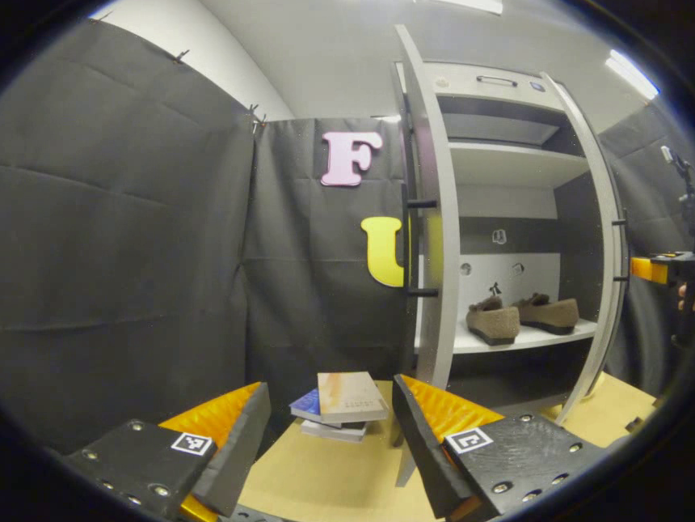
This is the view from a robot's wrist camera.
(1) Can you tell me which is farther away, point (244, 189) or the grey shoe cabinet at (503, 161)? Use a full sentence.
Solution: Checking point (244, 189) against the grey shoe cabinet at (503, 161), the farther from the camera turns out to be point (244, 189).
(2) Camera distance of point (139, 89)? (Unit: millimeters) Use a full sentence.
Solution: Along the camera's viewing axis, point (139, 89) is 432 mm out.
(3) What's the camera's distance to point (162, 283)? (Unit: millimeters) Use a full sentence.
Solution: The z-distance from the camera to point (162, 283) is 641 mm.
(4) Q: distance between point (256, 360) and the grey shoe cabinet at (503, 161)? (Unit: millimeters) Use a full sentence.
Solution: Point (256, 360) and the grey shoe cabinet at (503, 161) sit about 1215 mm from each other.
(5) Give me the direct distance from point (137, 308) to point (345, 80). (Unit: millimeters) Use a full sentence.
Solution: Measured point to point, point (137, 308) and point (345, 80) are 2857 mm apart.
